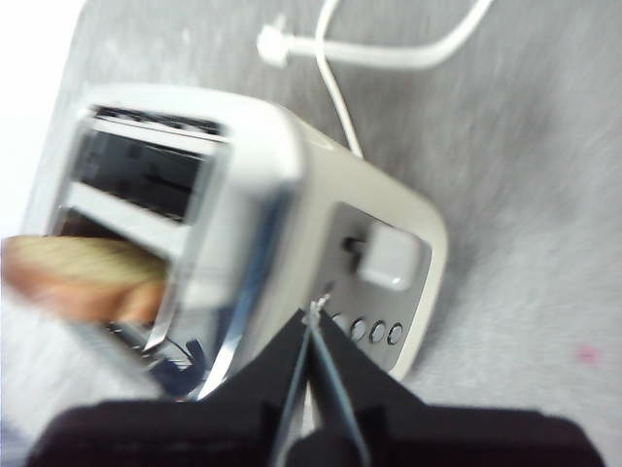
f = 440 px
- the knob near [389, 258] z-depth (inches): 8
